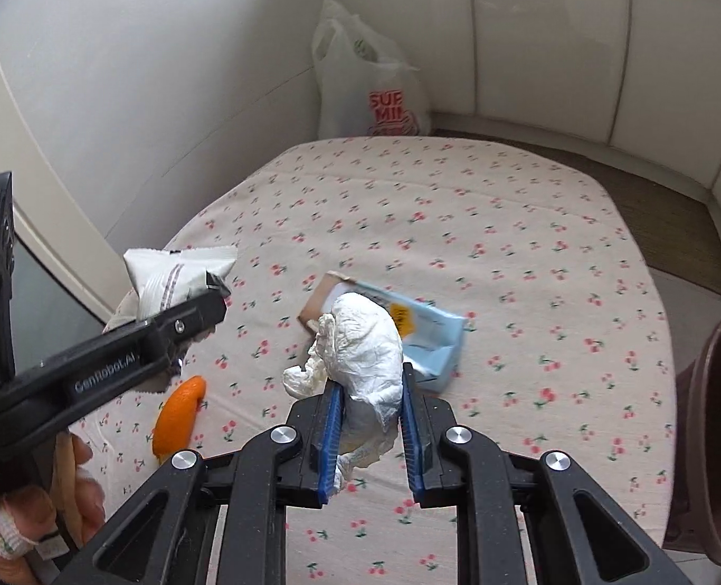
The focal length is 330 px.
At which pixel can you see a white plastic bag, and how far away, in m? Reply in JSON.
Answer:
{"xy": [367, 81], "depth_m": 0.668}

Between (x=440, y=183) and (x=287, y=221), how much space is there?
7.40 inches

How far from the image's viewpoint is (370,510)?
18.5 cm

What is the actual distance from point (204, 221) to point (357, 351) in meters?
0.389

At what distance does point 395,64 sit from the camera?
0.634 meters

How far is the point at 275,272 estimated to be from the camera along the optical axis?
330mm

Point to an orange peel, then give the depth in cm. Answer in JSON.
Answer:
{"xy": [180, 408], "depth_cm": 23.1}

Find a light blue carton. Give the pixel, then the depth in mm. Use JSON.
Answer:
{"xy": [426, 340], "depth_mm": 223}

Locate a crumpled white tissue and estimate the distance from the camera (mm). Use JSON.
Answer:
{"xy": [367, 345], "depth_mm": 110}

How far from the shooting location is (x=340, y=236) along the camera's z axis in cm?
34.2

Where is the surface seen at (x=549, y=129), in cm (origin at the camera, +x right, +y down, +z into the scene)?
(53.2, -46.8, 72.8)

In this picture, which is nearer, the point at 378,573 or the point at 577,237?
the point at 378,573

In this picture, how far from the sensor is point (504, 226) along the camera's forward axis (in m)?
0.308

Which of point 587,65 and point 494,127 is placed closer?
point 587,65

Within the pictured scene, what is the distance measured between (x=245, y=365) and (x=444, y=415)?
22.8cm

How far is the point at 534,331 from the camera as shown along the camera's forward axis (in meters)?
0.237

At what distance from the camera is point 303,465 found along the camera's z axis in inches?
2.73

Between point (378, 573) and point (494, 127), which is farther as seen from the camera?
point (494, 127)

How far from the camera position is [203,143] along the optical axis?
0.536 metres

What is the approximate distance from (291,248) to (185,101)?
41.1 centimetres

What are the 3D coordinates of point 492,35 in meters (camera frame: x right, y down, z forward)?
(0.326, -0.654, 0.580)
